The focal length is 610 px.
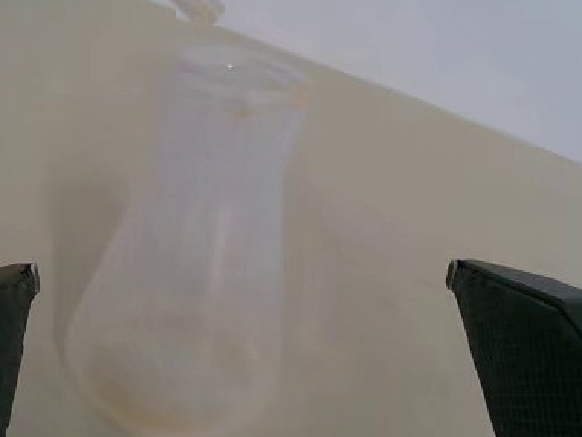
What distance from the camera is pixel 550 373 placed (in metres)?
0.077

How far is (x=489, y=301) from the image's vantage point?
9.2 centimetres

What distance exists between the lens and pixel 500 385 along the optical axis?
0.295ft

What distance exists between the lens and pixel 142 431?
0.211 meters

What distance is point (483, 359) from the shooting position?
0.315 ft

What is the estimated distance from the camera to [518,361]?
8.5 centimetres

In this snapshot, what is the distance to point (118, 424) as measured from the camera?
21.0 centimetres

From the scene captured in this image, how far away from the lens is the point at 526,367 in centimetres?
8.2
